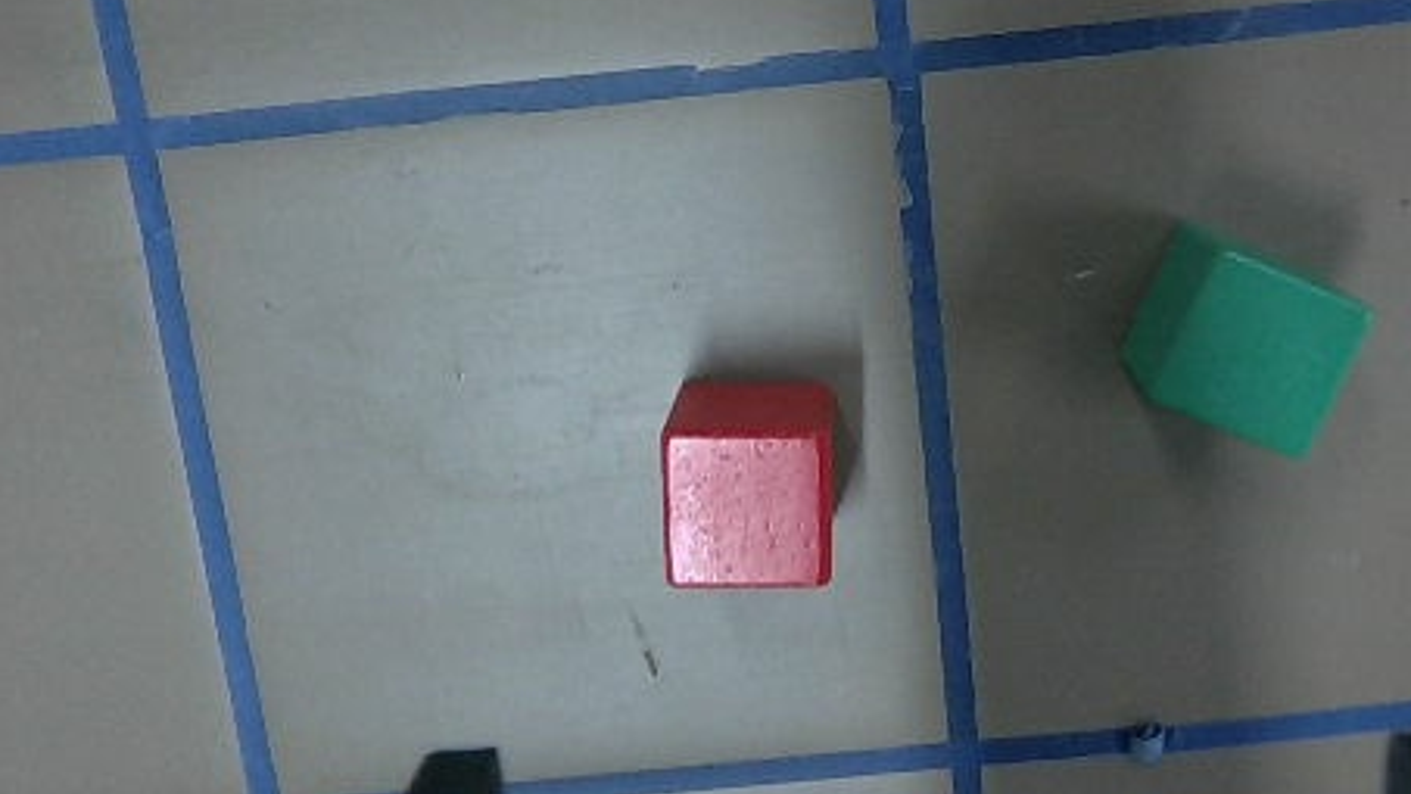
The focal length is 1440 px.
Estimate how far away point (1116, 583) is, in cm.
48.1
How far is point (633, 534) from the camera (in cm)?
47.8
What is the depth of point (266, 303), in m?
0.462
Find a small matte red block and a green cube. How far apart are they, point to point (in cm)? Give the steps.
Small matte red block: at (745, 449), depth ≈ 41.8 cm
Green cube: at (1238, 344), depth ≈ 41.0 cm
Offset across the image ≈ 14.3 cm
Depth offset = 41.8 - 41.0 = 0.8 cm
Distance = √(offset across the image² + depth offset²) = √(14.3² + 0.8²) = 14.3 cm
